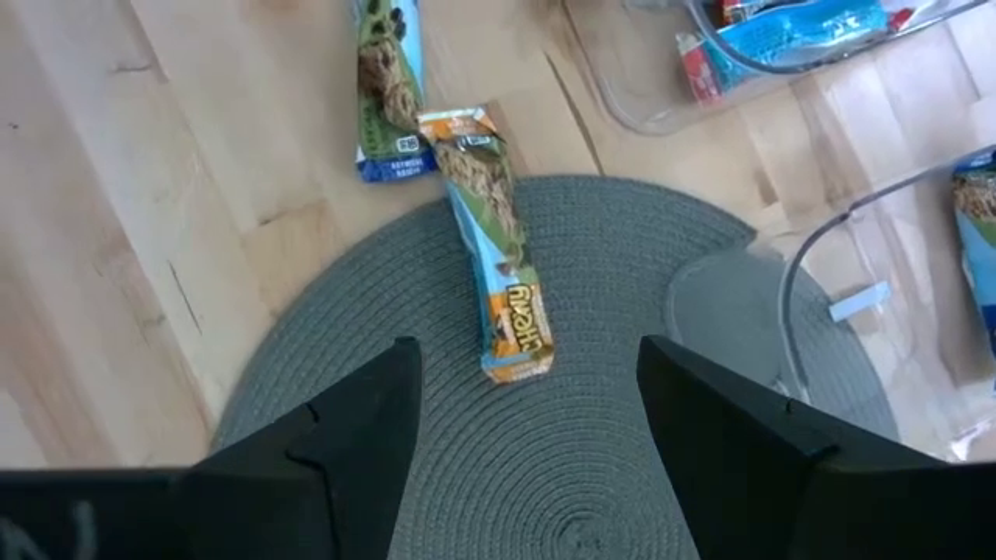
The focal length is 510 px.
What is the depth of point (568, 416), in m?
0.259
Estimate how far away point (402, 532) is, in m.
0.247
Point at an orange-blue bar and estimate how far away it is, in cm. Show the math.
Location: (498, 288)
Edges: (455, 109), (525, 378)
Apparent size = sqrt((525 - 455)**2 + (378 - 109)**2) = 278 px
Actual size ~ 13.4 cm
Distance from the camera = focal length * actual size / apparent size = 510 * 13.4 / 278 = 24.6 cm
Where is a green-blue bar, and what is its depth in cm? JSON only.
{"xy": [391, 78], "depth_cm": 23.5}
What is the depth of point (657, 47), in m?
0.272
